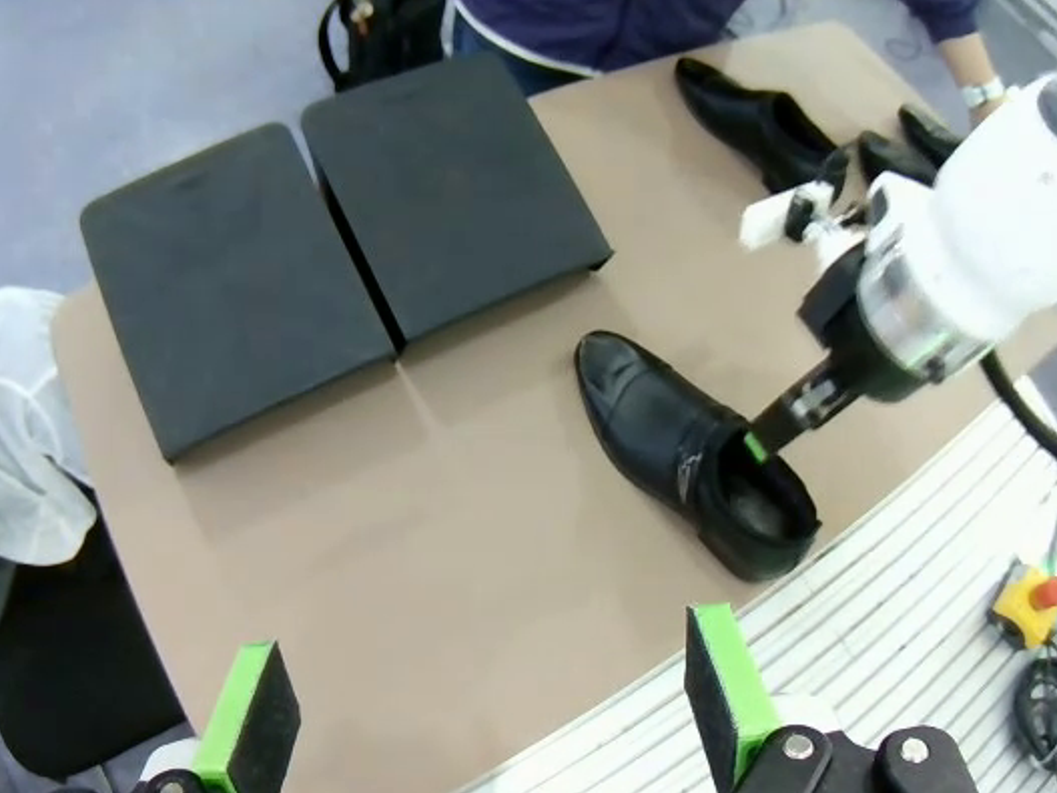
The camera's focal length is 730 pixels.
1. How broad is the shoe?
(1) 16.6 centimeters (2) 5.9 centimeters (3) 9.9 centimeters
3
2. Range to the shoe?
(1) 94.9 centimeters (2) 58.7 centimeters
2
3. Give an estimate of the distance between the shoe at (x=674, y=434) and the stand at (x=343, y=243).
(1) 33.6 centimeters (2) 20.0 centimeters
1
